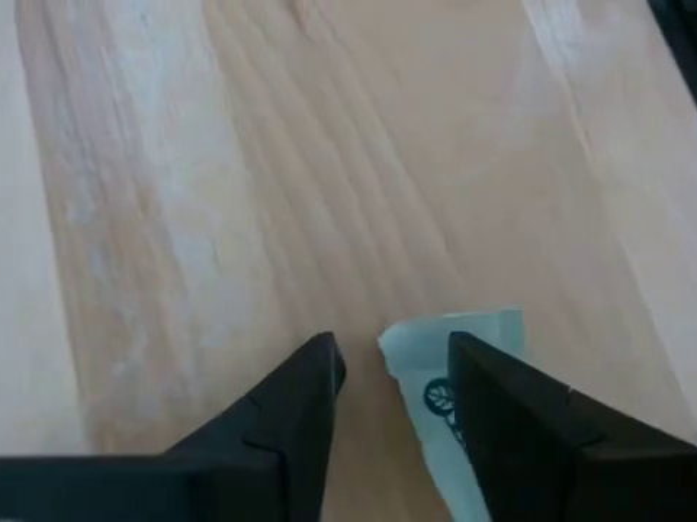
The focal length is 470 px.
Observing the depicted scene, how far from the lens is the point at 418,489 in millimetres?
87

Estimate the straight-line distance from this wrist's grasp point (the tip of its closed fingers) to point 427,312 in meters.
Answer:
0.021

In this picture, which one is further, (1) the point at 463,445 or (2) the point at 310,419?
(1) the point at 463,445

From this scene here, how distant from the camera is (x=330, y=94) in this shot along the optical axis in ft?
0.333

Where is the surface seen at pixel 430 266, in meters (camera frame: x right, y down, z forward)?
(0.016, 0.001, 0.093)

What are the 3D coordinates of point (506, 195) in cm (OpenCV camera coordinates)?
(3.2, -1.3, 9.7)

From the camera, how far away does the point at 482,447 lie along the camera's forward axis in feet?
0.282

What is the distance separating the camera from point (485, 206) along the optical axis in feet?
0.314

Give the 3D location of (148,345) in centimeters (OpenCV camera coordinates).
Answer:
(-3.8, 1.6, 8.9)

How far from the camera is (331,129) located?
10.0 centimetres

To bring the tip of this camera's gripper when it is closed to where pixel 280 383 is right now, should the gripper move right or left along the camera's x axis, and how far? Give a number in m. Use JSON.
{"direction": "left", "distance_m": 0.020}

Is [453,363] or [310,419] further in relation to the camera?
[453,363]

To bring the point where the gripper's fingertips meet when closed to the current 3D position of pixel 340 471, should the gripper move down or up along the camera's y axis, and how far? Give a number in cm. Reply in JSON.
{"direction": "down", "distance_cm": 1.8}

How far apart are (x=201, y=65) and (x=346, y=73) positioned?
3.1 centimetres

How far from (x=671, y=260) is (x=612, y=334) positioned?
0.071ft

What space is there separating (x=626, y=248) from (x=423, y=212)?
0.044 m

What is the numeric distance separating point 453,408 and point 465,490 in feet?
0.054

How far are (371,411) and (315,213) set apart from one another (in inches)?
1.53

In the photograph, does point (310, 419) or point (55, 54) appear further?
point (55, 54)

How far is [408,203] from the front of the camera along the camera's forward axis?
0.308 feet

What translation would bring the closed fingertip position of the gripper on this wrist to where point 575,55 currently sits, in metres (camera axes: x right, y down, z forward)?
(0.045, -0.069, 0.001)

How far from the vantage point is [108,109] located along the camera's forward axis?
95 millimetres

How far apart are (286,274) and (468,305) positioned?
36 mm

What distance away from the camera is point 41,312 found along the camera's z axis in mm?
87

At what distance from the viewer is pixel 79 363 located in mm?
87
